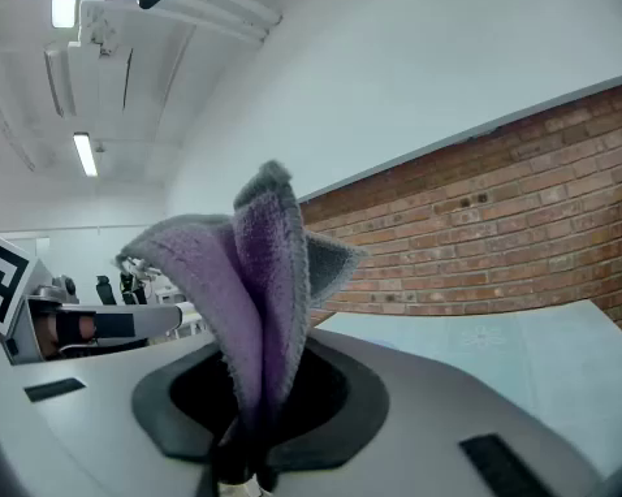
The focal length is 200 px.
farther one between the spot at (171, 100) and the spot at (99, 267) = the spot at (99, 267)
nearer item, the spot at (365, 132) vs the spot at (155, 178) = the spot at (365, 132)
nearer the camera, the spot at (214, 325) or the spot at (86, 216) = the spot at (214, 325)
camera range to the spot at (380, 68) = 0.62 metres
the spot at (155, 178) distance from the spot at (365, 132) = 4.01 metres
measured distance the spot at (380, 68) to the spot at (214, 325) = 1.00 metres
